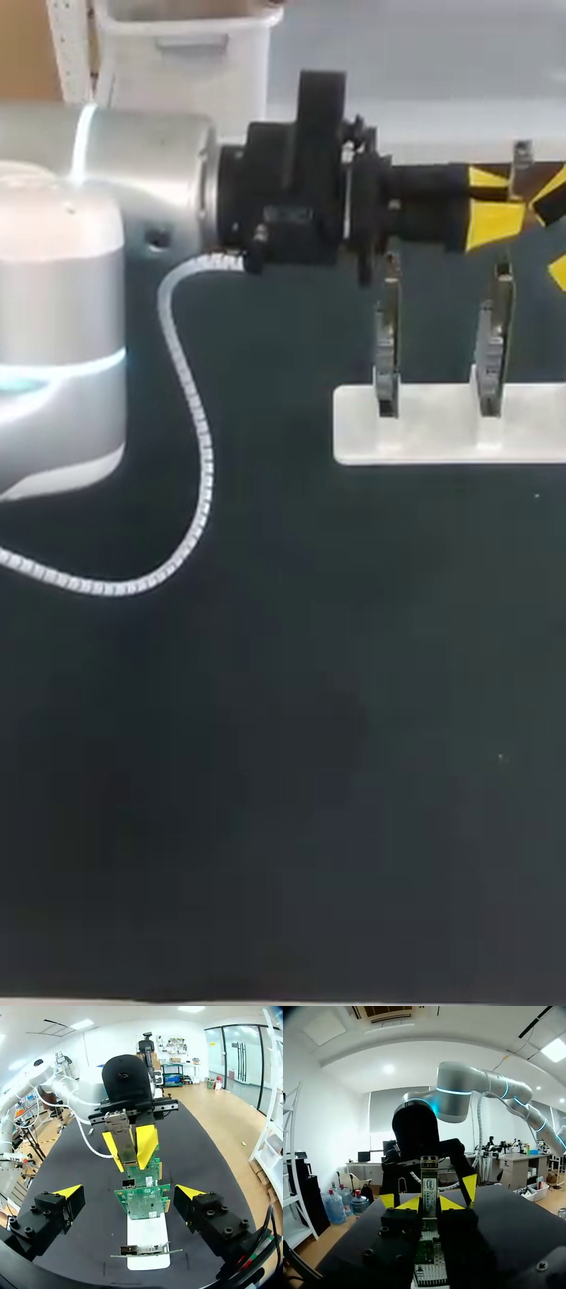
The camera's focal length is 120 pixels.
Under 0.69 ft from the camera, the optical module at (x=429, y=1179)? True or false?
true
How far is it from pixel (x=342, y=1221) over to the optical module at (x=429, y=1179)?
roughly 6.2 ft
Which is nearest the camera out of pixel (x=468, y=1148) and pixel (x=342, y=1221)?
pixel (x=342, y=1221)
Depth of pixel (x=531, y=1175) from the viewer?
roughly 5.1 ft
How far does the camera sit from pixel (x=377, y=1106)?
roughly 10.0 ft
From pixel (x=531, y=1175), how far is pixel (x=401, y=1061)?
roughly 10.2 ft
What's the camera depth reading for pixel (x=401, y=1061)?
roughly 6.1 ft
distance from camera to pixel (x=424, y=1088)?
roughly 9.9 ft
